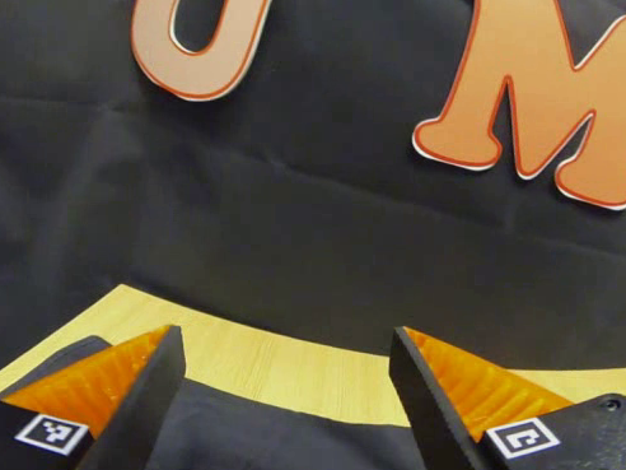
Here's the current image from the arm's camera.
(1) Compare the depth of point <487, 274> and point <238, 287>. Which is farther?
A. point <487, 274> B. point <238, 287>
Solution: B
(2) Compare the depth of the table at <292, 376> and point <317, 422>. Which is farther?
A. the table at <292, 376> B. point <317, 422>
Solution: A
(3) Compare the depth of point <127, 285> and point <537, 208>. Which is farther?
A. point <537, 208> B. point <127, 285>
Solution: B
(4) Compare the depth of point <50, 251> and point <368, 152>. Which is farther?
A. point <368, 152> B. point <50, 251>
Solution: B
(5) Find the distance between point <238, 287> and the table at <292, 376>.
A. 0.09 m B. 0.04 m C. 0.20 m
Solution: C
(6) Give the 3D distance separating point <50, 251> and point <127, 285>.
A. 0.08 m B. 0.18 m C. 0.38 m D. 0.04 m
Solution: B
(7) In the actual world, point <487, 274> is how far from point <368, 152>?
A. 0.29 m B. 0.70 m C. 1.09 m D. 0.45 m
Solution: A
